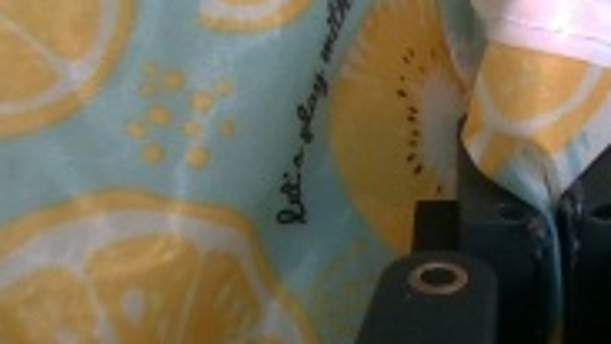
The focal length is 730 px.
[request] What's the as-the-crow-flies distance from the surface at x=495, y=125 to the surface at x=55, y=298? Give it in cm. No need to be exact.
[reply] 5 centimetres.
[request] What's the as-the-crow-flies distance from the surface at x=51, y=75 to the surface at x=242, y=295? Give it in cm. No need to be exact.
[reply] 4 centimetres.
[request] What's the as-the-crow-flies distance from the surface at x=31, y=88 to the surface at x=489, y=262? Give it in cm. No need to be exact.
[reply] 7 centimetres.
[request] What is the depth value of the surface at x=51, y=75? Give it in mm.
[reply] 104 millimetres.
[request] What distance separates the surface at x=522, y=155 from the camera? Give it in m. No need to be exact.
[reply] 0.08 metres.
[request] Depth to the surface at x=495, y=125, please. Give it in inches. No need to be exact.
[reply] 3 inches.
